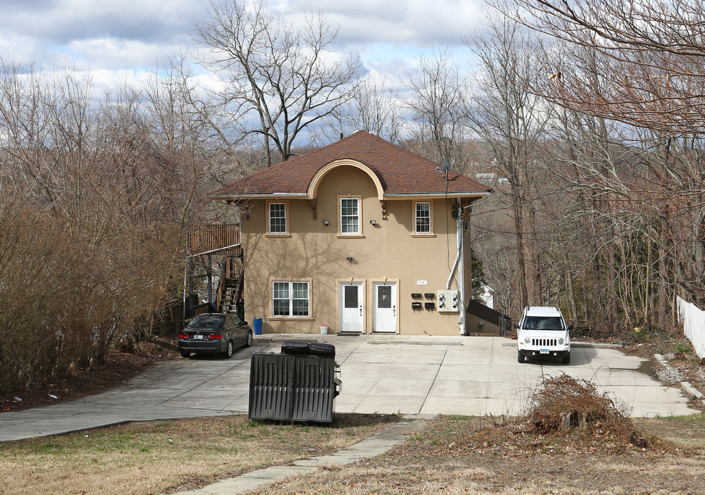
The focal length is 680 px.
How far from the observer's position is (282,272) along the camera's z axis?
94.3 ft

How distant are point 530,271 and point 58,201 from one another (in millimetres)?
28884

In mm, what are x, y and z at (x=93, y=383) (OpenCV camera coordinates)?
(-6976, 3654, 18203)

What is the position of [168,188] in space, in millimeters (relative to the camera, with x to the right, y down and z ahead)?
(-7760, -2476, 28484)

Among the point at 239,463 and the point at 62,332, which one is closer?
the point at 239,463

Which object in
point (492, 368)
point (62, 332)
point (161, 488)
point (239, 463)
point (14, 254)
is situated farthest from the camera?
point (492, 368)

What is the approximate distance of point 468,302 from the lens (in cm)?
2947

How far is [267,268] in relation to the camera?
94.5 feet

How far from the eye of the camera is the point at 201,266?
33750mm

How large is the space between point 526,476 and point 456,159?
4327 centimetres

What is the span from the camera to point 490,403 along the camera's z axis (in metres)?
16.3

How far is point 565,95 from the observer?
8727 mm

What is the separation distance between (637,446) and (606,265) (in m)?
26.9

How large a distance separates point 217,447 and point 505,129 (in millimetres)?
34437

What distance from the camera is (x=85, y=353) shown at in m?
18.8

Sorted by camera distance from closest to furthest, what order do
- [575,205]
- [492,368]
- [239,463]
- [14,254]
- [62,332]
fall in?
[239,463], [14,254], [62,332], [492,368], [575,205]

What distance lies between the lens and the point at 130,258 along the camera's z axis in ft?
65.2

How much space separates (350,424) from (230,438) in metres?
2.86

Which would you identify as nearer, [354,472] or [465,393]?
[354,472]

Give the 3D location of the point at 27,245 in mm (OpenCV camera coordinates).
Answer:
(-7103, -38, 14773)

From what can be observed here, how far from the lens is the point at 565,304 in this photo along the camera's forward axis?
4578cm

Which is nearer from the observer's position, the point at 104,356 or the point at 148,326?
the point at 104,356

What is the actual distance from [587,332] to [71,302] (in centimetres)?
2114
